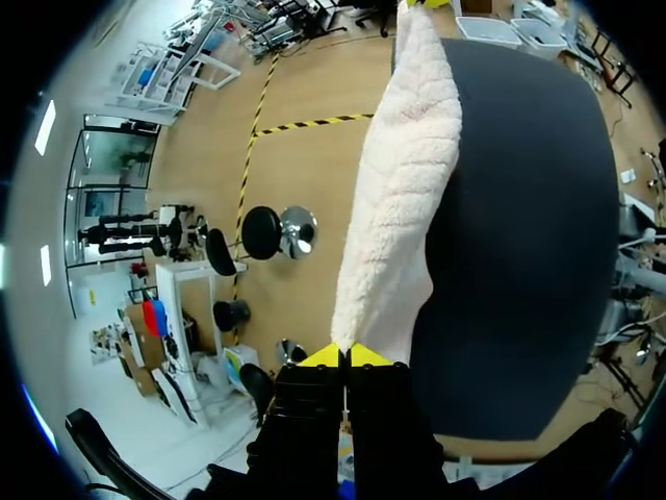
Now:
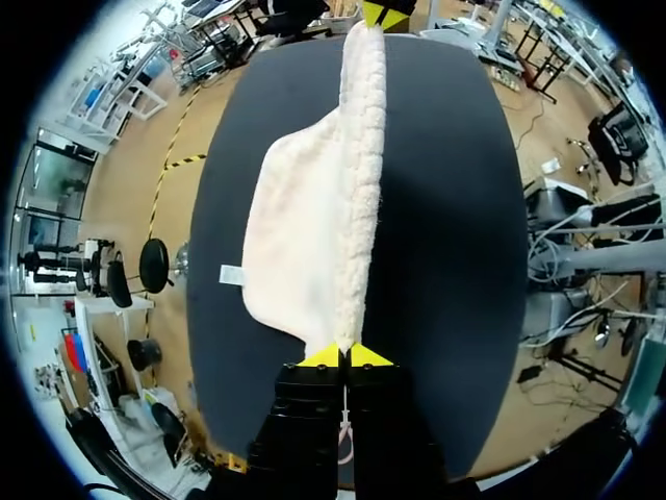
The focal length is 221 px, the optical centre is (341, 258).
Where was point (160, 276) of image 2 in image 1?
[270, 243]
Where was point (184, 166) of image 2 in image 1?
[279, 133]
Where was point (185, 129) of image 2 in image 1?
[271, 96]
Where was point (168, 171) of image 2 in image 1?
[258, 138]
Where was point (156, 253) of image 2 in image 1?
[266, 221]
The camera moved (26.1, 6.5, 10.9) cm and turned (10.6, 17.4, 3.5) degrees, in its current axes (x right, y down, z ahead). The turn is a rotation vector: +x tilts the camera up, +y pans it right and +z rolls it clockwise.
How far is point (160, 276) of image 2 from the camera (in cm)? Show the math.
Match in image 1: (270, 243)
Lens distortion: too large to triangulate
Estimated depth ≈ 90.4 cm
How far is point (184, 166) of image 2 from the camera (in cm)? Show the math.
Match in image 1: (279, 133)
Lens distortion: too large to triangulate
Estimated depth ≈ 132.5 cm
